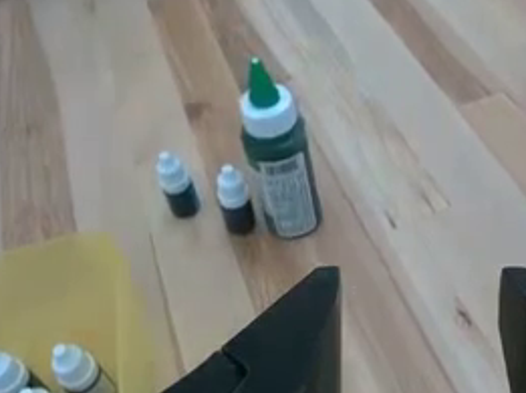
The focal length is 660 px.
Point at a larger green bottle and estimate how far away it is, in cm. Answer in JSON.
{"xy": [273, 134], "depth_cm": 33.2}
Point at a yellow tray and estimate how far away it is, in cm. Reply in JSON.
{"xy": [23, 303], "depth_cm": 33.1}
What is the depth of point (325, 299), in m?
0.092
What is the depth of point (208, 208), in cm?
41.7
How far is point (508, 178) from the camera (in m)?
0.412
